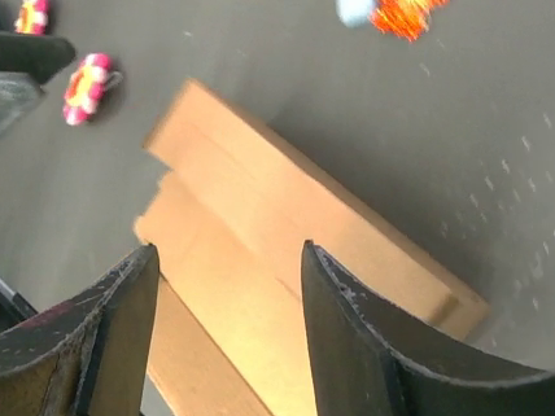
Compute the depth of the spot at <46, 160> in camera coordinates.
I'd estimate 493 mm.
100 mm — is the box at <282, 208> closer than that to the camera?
No
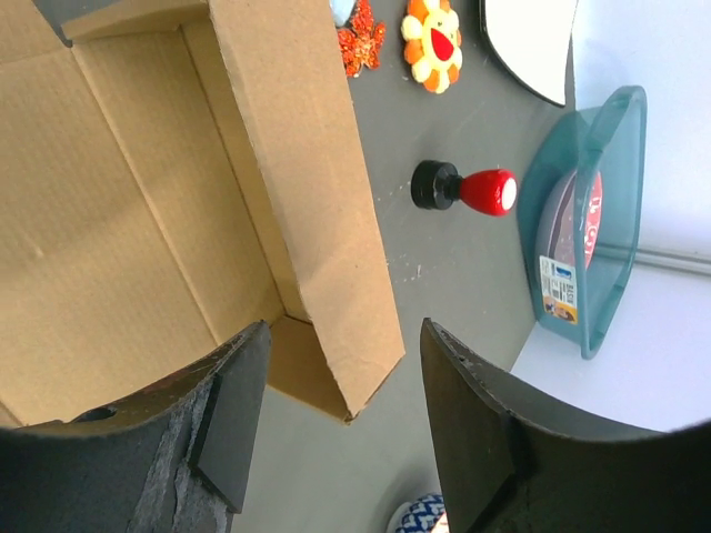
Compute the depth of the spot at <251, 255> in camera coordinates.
I'd estimate 256 mm.
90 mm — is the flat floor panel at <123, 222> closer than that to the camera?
No
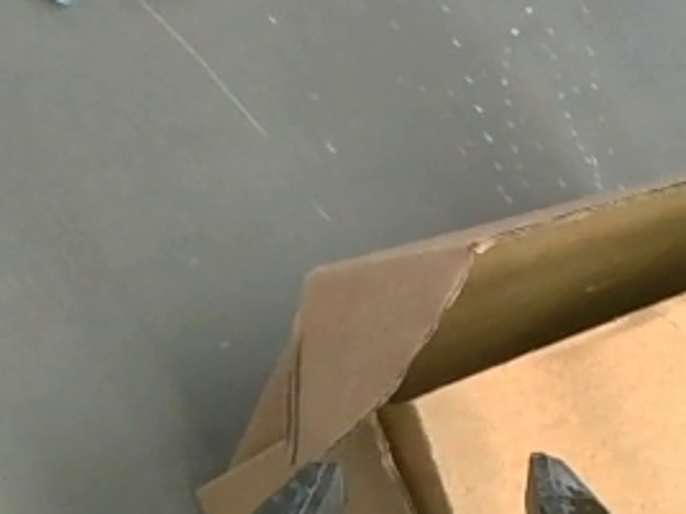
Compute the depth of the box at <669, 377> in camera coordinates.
I'd estimate 209 mm.
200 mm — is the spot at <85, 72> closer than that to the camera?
No
